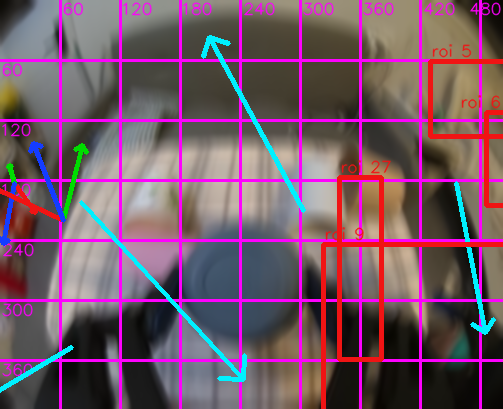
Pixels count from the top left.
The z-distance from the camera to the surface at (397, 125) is 57 cm.
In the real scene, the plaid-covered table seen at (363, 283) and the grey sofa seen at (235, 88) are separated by 82 cm, point to point.
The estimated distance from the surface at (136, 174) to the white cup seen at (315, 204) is 29 cm.
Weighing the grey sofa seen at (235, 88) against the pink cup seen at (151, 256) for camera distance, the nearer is the pink cup.
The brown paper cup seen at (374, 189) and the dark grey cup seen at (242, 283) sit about 21 cm from each other.
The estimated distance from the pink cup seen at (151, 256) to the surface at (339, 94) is 91 cm.
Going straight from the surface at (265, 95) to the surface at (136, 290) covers 82 cm.
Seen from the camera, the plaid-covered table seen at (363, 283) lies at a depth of 21 cm.
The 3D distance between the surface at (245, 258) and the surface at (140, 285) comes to 18 cm.
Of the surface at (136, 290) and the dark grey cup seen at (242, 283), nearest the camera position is the dark grey cup seen at (242, 283).
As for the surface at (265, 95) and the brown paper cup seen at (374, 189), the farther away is the surface at (265, 95).
